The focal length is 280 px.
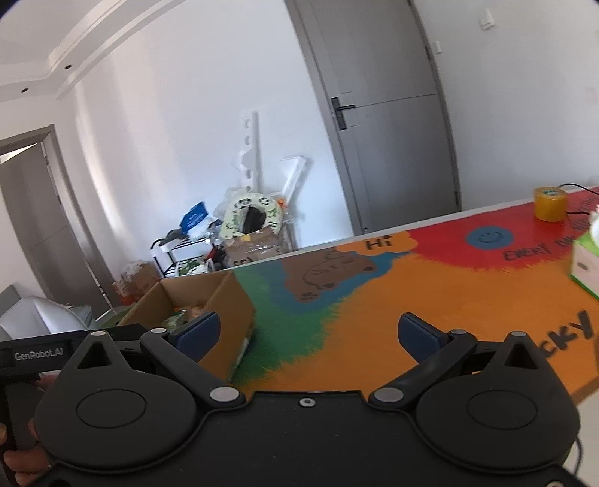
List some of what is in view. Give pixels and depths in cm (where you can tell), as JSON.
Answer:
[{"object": "yellow tape roll", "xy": [549, 204]}, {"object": "open cardboard box", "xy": [240, 300], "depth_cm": 37.4}, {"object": "green tissue box", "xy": [586, 262]}, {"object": "colourful table mat", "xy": [393, 300], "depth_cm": 38.6}]

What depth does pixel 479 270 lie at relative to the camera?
1.226 feet

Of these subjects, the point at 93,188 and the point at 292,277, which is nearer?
the point at 292,277

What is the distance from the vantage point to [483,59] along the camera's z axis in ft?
3.047

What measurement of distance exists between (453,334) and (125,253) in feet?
9.943

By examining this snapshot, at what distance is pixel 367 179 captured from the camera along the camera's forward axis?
1941 mm

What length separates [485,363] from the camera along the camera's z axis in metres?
0.074

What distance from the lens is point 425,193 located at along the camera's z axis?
76.33 inches

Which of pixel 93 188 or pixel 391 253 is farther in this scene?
pixel 93 188

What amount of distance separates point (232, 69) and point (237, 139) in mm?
543

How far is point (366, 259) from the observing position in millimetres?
513

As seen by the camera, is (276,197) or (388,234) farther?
(276,197)

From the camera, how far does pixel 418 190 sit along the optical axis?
193.8 centimetres

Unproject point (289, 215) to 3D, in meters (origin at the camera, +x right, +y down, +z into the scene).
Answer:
(-0.126, -0.231, 2.028)

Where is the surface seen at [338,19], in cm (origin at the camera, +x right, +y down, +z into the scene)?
(21.8, -156.4, 144.8)

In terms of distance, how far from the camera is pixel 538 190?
431 millimetres

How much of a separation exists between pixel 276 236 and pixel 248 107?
94.4cm

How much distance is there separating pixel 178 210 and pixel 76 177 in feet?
4.097
